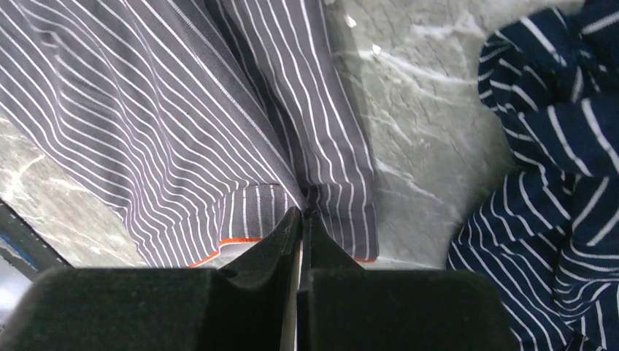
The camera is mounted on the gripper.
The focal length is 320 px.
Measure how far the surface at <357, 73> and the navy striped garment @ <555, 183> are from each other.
0.075 m.
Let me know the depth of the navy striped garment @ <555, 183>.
0.097 m.
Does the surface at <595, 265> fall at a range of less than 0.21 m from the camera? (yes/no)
Yes.
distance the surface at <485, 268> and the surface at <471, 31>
0.102 m.
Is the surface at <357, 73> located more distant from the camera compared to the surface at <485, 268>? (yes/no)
No.
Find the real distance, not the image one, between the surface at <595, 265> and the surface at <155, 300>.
0.127 m.
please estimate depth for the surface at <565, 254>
0.111 m.
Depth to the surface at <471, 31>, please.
0.100 m.
